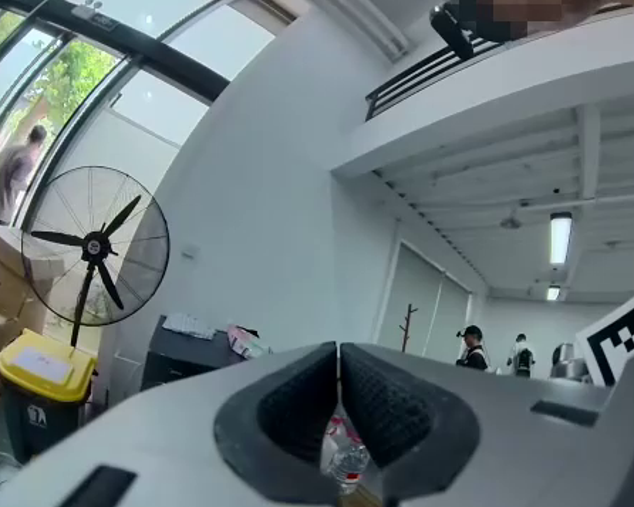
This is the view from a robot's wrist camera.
Camera-to-spot at pixel (420, 310) range, in feet? Number only.
10.7
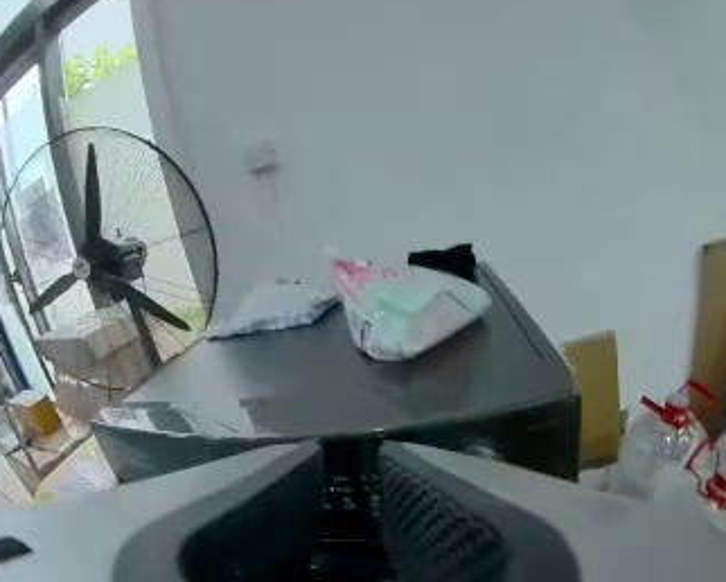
Camera-to-spot at pixel (506, 14) range, in feet? Number only.
2.9
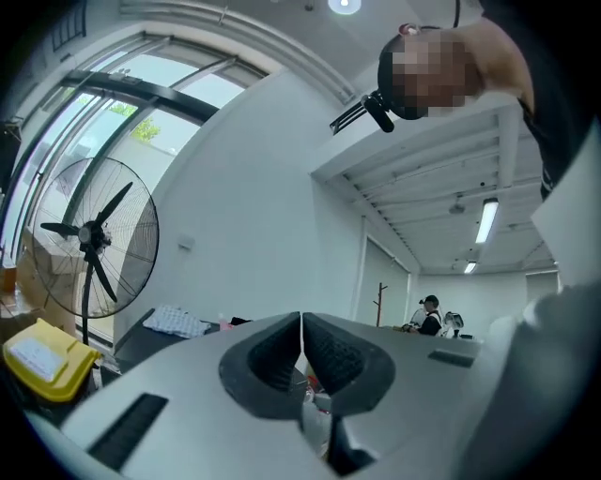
Camera-to-spot at pixel (238, 209) range, in feet? Number only.
4.0
